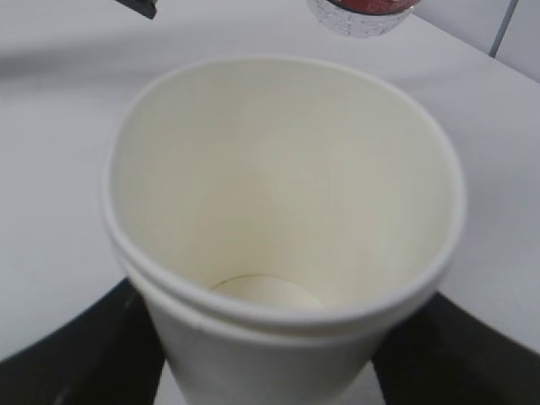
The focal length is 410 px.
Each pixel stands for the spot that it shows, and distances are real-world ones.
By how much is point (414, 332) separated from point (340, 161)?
49 millimetres

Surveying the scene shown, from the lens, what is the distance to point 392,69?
15.79 inches

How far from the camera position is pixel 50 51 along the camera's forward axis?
41.8cm

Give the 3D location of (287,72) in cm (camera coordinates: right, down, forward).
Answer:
(0.4, -3.0, 10.8)

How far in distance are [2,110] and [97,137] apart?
0.09 m

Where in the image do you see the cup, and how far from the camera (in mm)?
(283, 212), 135 mm

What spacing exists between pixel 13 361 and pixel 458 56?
17.96 inches

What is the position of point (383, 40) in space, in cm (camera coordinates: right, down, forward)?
(12.1, -15.9, 45.2)

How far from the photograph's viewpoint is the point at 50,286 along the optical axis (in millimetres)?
207

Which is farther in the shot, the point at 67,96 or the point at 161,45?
the point at 161,45

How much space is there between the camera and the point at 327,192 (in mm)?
122

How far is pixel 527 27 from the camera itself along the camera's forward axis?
0.40 metres

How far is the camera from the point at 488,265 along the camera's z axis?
21.9 centimetres

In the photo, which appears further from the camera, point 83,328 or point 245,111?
point 245,111

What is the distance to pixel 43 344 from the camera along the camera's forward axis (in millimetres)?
72

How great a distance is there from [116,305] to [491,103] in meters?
0.36

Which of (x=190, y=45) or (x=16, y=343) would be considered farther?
(x=190, y=45)

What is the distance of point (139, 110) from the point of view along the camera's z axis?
90 mm
